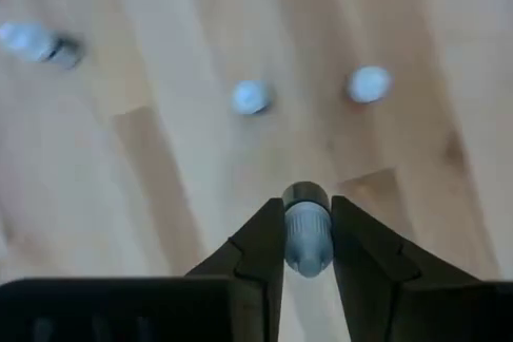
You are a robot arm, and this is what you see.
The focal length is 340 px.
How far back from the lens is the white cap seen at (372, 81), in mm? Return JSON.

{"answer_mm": 169}

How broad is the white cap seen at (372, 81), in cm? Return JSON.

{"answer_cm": 2.0}

